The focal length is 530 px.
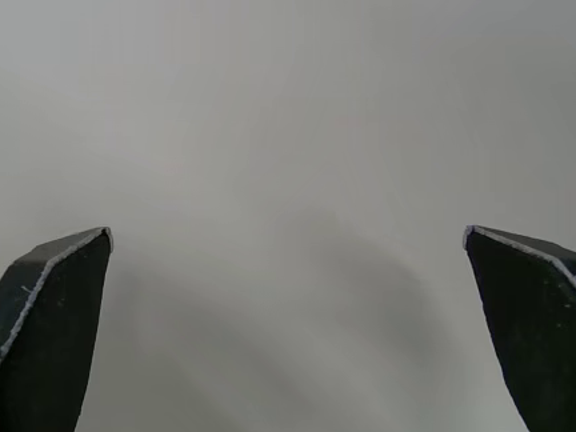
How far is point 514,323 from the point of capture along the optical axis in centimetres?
8.8

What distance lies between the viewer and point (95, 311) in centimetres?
8.9

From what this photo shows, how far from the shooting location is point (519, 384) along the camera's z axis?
8.6cm

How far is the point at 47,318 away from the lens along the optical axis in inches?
2.66

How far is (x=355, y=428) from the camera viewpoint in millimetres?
114

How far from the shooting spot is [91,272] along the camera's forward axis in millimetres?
87

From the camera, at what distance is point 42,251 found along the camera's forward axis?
8.1cm

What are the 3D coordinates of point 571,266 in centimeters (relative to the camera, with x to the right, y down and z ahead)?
(3.9, 0.7, 7.5)

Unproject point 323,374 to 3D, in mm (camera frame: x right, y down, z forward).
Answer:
(8, 36, 121)

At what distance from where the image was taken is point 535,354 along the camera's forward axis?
81mm

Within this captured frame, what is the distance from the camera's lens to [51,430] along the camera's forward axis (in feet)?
0.23
